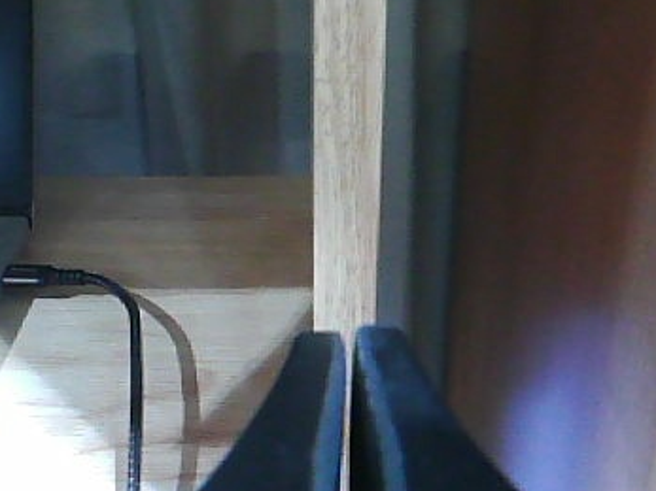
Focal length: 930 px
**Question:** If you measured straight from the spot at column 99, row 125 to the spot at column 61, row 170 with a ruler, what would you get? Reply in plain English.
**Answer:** Straight line: 1.7 inches.

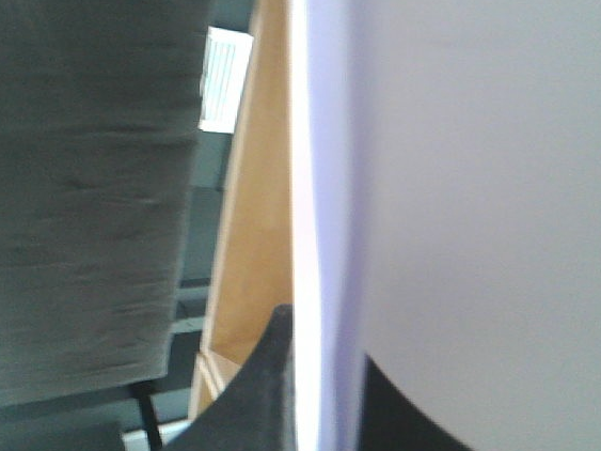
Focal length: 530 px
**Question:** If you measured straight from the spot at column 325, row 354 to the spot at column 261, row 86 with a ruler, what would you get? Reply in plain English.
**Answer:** Straight line: 17.7 inches.

